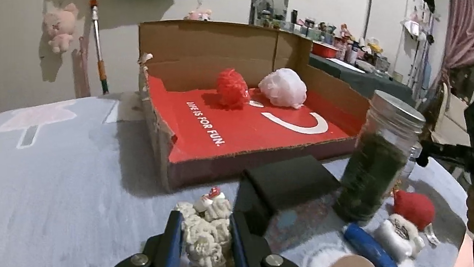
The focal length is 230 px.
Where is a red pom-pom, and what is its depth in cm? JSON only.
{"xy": [230, 85], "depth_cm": 33.7}
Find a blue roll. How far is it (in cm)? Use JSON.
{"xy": [363, 243], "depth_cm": 15.7}
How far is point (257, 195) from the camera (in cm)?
13.2
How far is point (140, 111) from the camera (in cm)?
33.9
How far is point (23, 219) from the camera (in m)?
0.155
